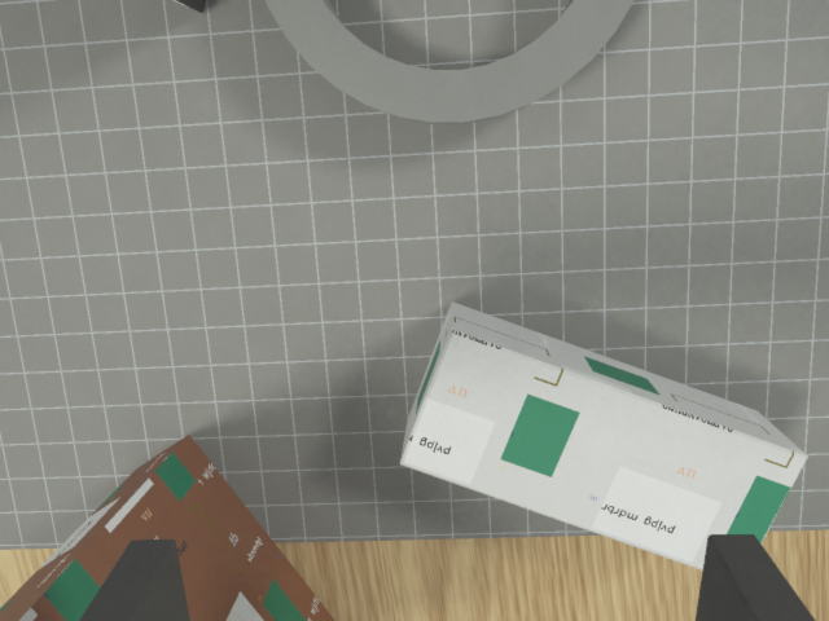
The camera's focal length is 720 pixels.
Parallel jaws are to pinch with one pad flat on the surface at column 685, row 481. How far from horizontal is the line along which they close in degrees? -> 90°
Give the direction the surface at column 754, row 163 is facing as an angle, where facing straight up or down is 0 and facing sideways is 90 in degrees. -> 0°
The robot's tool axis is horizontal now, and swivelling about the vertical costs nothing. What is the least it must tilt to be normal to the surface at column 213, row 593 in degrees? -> 0°
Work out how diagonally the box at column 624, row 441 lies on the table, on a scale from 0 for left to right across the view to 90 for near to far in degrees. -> 19°
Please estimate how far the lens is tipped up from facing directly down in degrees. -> 14°
